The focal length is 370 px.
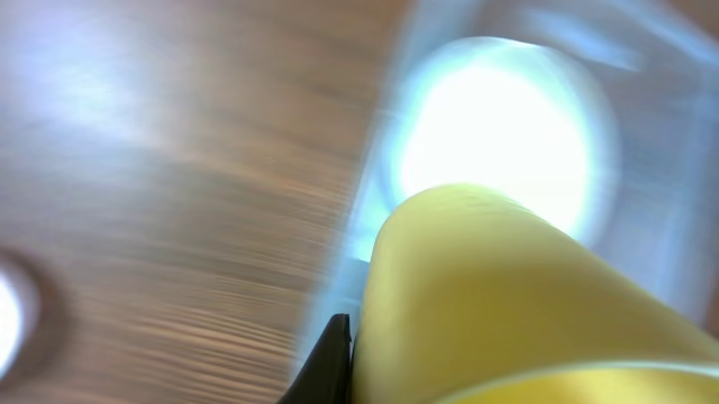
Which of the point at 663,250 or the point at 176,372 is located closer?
the point at 176,372

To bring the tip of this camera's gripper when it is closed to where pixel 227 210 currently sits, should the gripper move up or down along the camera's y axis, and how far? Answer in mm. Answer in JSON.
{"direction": "up", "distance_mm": 27}

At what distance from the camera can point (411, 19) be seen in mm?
359

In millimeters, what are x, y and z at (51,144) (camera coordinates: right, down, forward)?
(-244, -47, 285)

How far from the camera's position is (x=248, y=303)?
328mm

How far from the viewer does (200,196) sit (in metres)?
0.314

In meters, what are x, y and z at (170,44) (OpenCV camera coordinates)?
(-0.160, -0.134, 0.305)

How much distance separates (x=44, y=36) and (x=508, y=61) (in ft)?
1.374

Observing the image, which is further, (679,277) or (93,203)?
(679,277)

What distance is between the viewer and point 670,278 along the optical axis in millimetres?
462

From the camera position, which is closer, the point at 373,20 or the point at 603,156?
the point at 373,20

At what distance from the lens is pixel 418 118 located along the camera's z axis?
0.363 metres

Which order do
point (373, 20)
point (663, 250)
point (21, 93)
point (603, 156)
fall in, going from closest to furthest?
point (21, 93), point (373, 20), point (603, 156), point (663, 250)

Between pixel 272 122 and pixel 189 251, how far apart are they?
134 mm

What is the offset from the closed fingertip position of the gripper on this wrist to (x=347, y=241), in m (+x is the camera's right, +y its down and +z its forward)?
(-0.011, 0.003, 0.255)

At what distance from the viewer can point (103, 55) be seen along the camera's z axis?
0.292 meters

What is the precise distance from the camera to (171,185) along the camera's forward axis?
0.308 metres

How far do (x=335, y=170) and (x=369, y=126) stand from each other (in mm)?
54

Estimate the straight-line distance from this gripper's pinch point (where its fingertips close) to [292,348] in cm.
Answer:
27.2

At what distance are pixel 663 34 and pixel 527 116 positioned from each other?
228 mm

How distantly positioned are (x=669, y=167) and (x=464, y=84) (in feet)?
0.994

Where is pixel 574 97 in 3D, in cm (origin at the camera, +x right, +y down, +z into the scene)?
(24.4, -12.1, 41.2)

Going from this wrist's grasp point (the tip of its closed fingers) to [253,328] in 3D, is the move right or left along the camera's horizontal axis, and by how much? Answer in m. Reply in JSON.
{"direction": "left", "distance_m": 0.096}

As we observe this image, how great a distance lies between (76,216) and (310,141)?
0.655ft

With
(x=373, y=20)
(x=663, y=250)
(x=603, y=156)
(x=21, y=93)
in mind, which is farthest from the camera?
(x=663, y=250)

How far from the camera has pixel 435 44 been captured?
366 millimetres

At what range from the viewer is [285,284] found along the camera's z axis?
33.6cm
